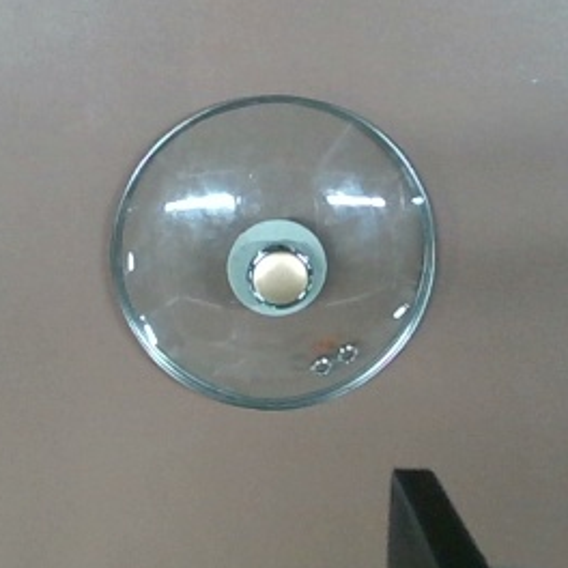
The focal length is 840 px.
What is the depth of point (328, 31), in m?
0.602
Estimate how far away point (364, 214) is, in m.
0.623
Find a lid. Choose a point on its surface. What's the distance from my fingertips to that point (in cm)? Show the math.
Where the fingertips would meet: at (146, 513), depth ≈ 16.4 cm
Lid: at (274, 226), depth ≈ 59.4 cm
Forward = object depth - fingertip depth = 59.4 - 16.4 = 43.0 cm
Right of the fingertips ≈ 6.4 cm
Down from the fingertips ≈ -4.2 cm
Total distance = sqrt(forward^2 + right^2 + down^2) = sqrt(43.0^2 + 6.4^2 + (-4.2)^2) = 43.7 cm
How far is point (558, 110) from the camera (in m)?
0.607
